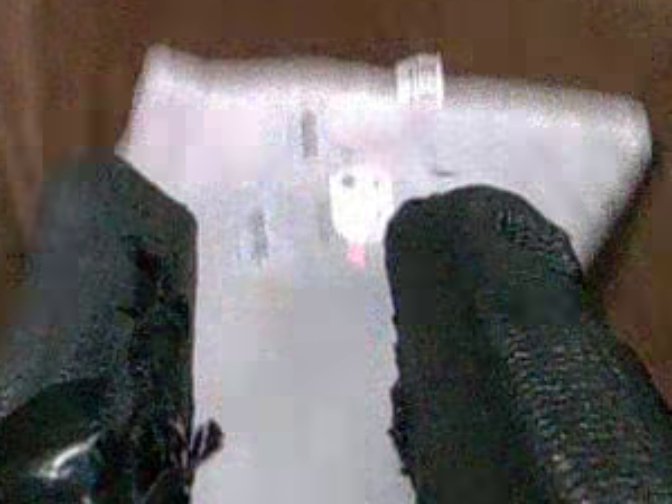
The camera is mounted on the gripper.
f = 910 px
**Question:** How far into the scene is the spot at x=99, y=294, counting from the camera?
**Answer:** It's 2.7 inches away.

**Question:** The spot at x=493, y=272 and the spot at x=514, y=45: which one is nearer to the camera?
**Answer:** The closer one is the spot at x=493, y=272.

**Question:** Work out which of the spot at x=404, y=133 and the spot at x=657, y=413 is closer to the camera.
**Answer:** The spot at x=657, y=413, it seems.

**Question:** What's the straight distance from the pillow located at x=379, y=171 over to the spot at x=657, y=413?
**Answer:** Just about 13.7 inches.

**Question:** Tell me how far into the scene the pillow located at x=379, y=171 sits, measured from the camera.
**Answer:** Looks like 16.3 inches.

